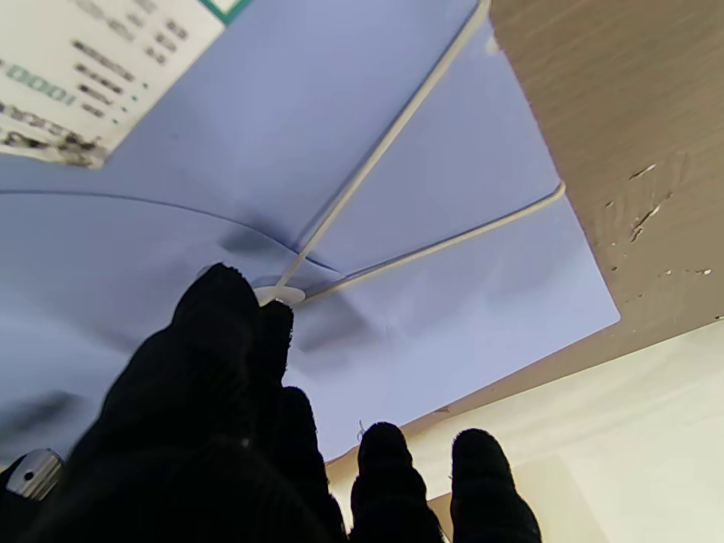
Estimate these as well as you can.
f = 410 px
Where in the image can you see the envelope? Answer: (36, 286)
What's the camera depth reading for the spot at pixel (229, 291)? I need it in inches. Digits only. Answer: 3.6
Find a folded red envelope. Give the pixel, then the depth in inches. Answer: not visible
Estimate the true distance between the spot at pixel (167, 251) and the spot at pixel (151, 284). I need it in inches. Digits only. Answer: 0.6
